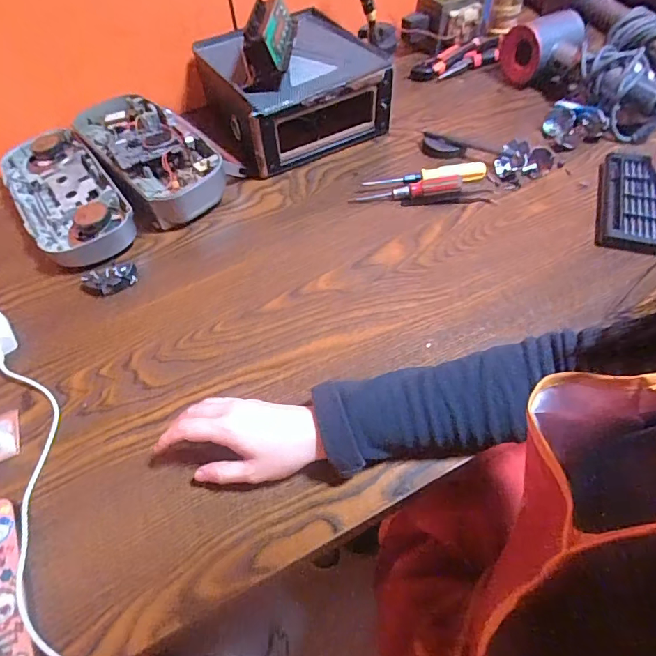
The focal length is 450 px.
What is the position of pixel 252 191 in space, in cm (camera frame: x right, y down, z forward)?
(-10.4, -18.6, 61.7)

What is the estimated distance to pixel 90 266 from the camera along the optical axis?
21.28 inches

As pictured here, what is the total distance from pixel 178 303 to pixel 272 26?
380mm

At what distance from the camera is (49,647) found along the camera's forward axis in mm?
307

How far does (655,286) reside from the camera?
18.61 inches

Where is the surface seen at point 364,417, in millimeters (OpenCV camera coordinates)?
(30, 75, 375)

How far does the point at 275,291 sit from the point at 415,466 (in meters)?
0.246

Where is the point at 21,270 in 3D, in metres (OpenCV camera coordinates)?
(-0.384, -0.072, 0.549)

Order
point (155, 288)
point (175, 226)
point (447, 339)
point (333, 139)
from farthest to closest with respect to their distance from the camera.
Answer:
point (333, 139), point (175, 226), point (155, 288), point (447, 339)

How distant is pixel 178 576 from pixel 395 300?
331 mm

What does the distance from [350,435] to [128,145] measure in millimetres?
488

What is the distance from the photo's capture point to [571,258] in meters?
0.510

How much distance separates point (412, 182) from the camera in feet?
1.897

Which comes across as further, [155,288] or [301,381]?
[155,288]

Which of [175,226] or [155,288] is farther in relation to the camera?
[175,226]

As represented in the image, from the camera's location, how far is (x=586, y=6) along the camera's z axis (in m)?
0.653

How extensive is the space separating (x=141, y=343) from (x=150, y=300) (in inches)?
2.48

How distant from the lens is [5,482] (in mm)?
386

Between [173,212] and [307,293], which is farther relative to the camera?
[173,212]

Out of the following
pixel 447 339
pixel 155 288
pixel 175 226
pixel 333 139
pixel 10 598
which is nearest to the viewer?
pixel 10 598

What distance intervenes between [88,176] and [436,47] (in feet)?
1.883

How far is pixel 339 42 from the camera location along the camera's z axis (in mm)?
630

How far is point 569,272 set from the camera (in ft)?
1.632
